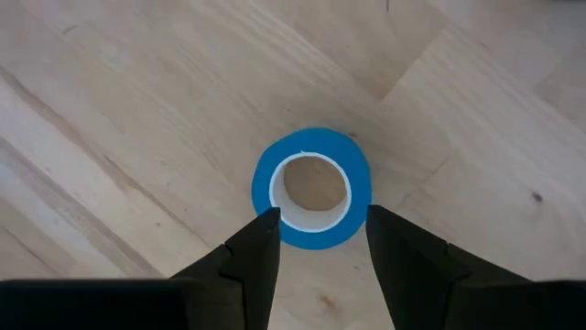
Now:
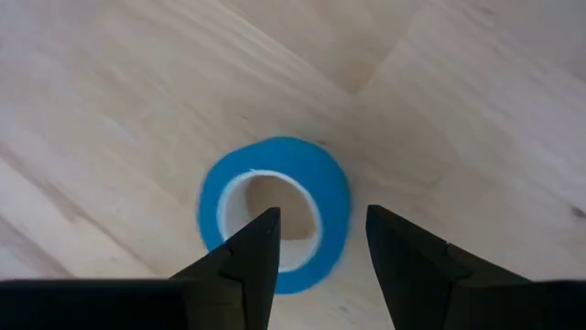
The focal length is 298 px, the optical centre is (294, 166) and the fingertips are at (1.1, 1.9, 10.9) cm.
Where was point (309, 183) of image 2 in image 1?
[345, 164]
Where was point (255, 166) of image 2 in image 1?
[304, 149]
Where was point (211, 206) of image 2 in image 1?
[265, 179]
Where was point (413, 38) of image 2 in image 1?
[426, 58]
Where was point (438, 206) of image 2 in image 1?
[437, 188]
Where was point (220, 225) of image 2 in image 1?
[270, 195]
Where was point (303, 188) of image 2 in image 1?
[339, 167]
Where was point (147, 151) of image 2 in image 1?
[201, 133]
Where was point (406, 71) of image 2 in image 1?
[420, 84]
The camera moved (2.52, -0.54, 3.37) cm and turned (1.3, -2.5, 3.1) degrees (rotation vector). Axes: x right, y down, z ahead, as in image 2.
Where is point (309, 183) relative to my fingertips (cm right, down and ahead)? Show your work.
Same point in image 1: (345, 164)
Lens distortion: small
Corrected for the turn = (345, 164) rotated by (-1.3, 2.5, -3.1) degrees = (358, 168)
Parallax in x = 358 - 309 = 49 px
Pixels from centre = 358 - 294 = 64 px
Depth = (focal length * move right - pixels from centre * move ahead) / parallax = (298 * 2.52 - 64 * 3.37) / 49 = (750.96 - 215.68) / 49 = 535.28 / 49 = 10.9 cm
Right of the camera = (x - centre x) * depth / focal length = (309 - 294) * 10.9 / 298 = 0.5 cm
Down from the camera = (y - centre y) * depth / focal length = (183 - 166) * 10.9 / 298 = 0.6 cm
Offset = (right, down, depth) - fingertips = (0.5, 0.6, 10.9) - (1.1, 1.9, 10.9) = (-0.6, -1.3, 0.0) cm
Between the fingers? maybe
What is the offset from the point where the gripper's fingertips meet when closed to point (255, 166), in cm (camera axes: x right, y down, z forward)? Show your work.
Same point in image 1: (304, 149)
Lens distortion: small
Corrected for the turn = (304, 149) rotated by (-1.3, 2.5, -3.1) degrees = (316, 155)
Parallax in x = 316 - 255 = 61 px
Pixels from centre = 316 - 294 = 22 px
Depth = (focal length * move right - pixels from centre * move ahead) / parallax = (298 * 2.52 - 22 * 3.37) / 61 = (750.96 - 74.14) / 61 = 676.82 / 61 = 11.1 cm
Right of the camera = (x - centre x) * depth / focal length = (255 - 294) * 11.1 / 298 = -1.5 cm
Down from the camera = (y - centre y) * depth / focal length = (166 - 166) * 11.1 / 298 = 0.0 cm
Offset = (right, down, depth) - fingertips = (-1.5, 0.0, 11.1) - (1.1, 1.9, 10.9) = (-2.6, -1.9, 0.2) cm
Between the fingers? maybe
